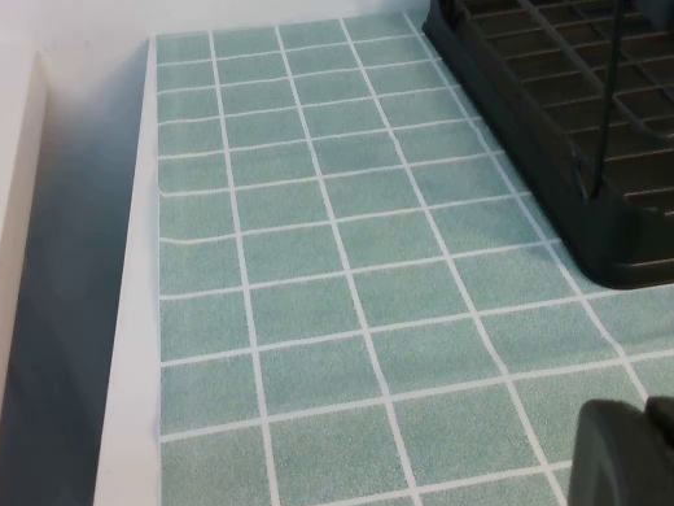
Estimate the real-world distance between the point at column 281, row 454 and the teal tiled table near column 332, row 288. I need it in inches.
3.7 in.
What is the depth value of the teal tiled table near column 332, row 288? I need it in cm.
36.7 cm.
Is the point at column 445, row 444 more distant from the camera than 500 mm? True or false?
False.
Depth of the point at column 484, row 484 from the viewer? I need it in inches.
11.1 in.
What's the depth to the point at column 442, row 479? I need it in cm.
28.3 cm.
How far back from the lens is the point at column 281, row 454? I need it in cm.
29.5 cm.
